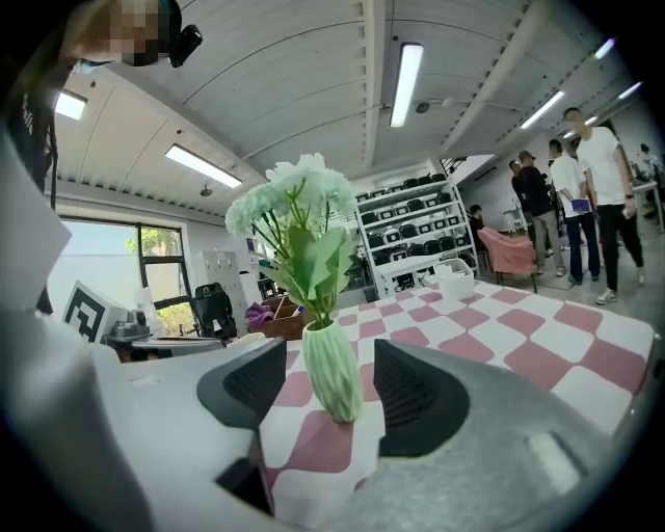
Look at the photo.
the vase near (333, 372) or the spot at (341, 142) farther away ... The spot at (341, 142).
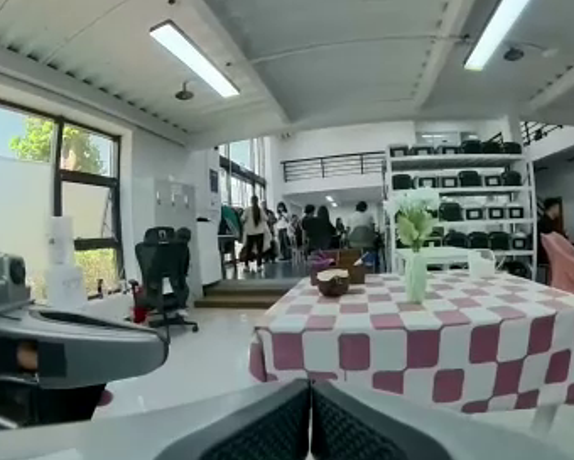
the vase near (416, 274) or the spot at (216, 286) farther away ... The spot at (216, 286).
